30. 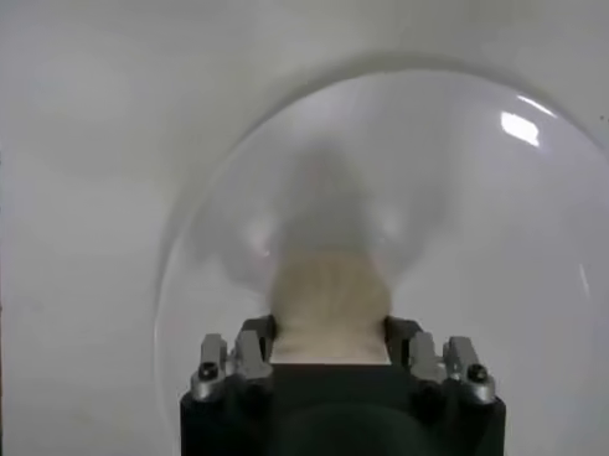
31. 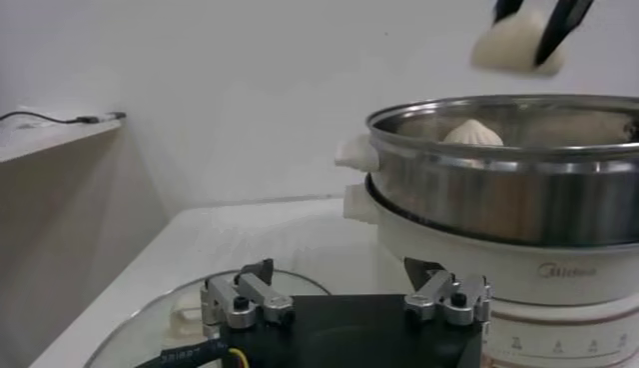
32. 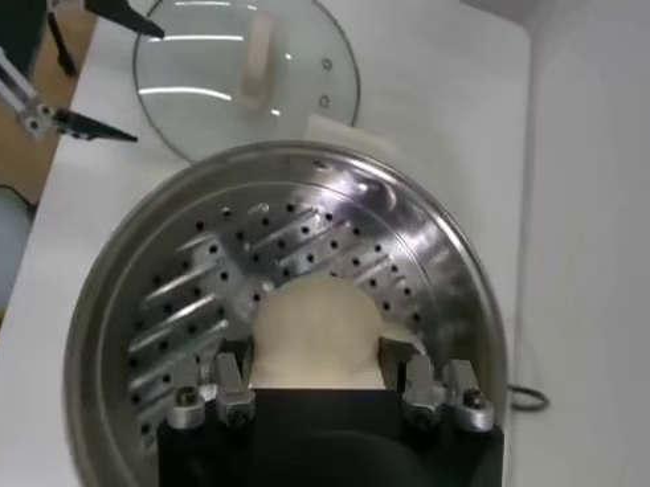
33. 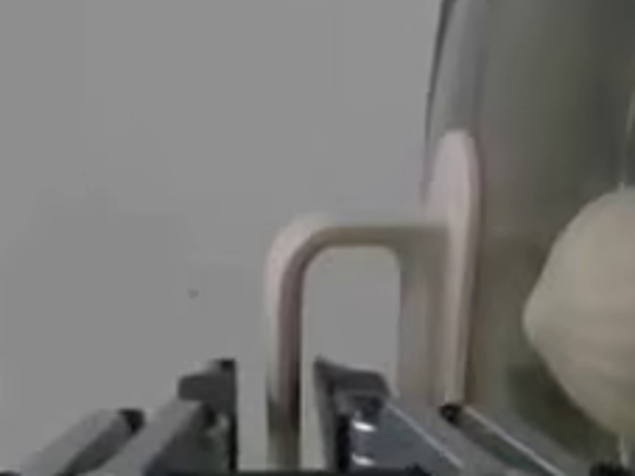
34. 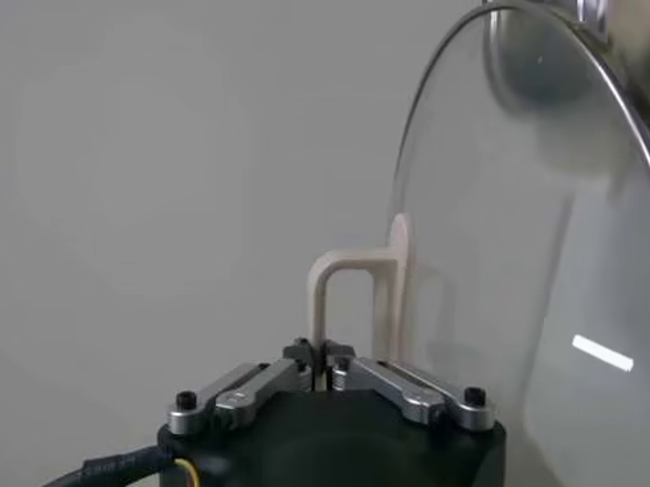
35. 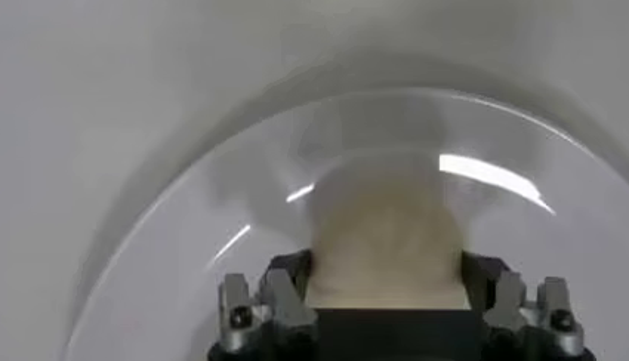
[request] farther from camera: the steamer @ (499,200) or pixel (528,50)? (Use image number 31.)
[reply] pixel (528,50)
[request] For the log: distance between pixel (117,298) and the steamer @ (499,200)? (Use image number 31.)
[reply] 49.2 centimeters
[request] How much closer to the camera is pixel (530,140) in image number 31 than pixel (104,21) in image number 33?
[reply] 8.2 centimeters
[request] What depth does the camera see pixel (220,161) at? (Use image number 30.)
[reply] 25.6 centimeters
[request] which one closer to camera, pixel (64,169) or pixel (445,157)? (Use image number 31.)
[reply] pixel (445,157)
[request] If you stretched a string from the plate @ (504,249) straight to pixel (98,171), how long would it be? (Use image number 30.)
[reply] 26.2 centimeters
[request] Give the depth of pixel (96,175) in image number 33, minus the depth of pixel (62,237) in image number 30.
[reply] 27.7 centimeters
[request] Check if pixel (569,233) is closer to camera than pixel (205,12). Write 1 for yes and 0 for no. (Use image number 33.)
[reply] 1
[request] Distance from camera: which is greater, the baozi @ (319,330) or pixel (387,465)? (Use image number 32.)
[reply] the baozi @ (319,330)
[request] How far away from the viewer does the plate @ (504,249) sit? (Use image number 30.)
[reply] 26.3 centimeters
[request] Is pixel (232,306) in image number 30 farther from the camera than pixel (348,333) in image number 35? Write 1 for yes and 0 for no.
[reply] 1
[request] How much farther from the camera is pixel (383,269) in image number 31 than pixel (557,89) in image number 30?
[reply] 10.3 centimeters
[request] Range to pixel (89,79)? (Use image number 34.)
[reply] 52.6 centimeters
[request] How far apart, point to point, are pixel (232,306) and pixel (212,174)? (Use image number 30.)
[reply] 8.3 centimeters
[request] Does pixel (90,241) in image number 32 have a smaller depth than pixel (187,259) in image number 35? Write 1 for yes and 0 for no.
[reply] 0
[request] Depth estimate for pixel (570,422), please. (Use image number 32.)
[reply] 47.4 centimeters
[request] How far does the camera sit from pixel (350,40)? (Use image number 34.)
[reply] 53.2 centimeters
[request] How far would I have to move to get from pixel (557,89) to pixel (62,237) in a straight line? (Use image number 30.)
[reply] 33.4 centimeters
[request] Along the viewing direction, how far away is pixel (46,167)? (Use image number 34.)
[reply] 54.8 centimeters
